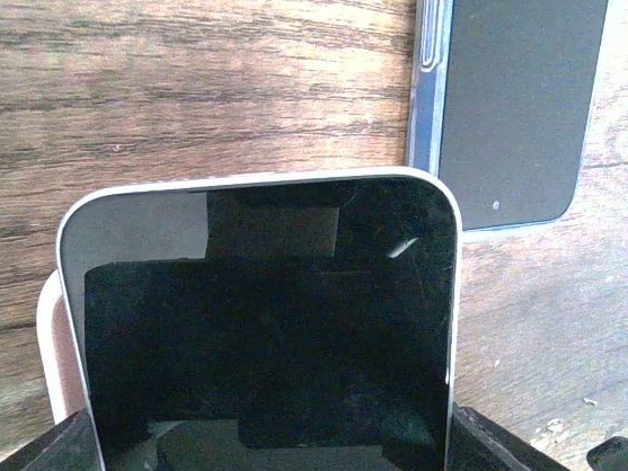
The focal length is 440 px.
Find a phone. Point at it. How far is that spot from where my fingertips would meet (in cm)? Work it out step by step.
Where the fingertips would meet: pixel (274, 435), depth: about 9.5 cm
Phone: pixel (263, 318), depth: about 7.7 cm
Ahead = object depth - fingertip depth = 7.7 - 9.5 = -1.8 cm
Right of the fingertips: about -0.2 cm
Down from the fingertips: about -2.7 cm
Straight-line distance = sqrt(ahead^2 + right^2 + down^2) = sqrt((-1.8)^2 + (-0.2)^2 + (-2.7)^2) = 3.3 cm
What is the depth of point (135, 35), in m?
0.089
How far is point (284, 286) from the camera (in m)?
0.076
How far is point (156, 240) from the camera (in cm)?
7.5
